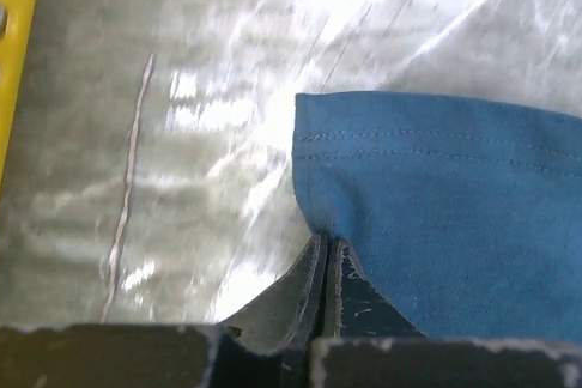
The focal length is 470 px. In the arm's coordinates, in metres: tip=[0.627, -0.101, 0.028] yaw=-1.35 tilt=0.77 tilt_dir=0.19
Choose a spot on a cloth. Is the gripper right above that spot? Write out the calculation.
Cloth: at (495, 218)
Spot straight below the gripper: (333, 244)
Gap right in the image ≈ 0.052 m
Gap up in the image ≈ 0.009 m
Image right, in the arm's axes = (cos(yaw), sin(yaw)) = (cos(-1.35), sin(-1.35)) = (0.219, -0.976)
Image up, in the arm's axes = (-sin(yaw), cos(yaw)) = (0.976, 0.219)
Move = gap right · image right + gap up · image up = 0.052 · (0.219, -0.976) + 0.009 · (0.976, 0.219) = (0.020, -0.049) m
Target = tip + move = (0.627, -0.101) + (0.020, -0.049) = (0.647, -0.150) m
Distance to move = √(0.020² + (-0.049)²) = 0.053 m
Lined up (within 0.02 m)? 0.053 ≥ 0.02, so no
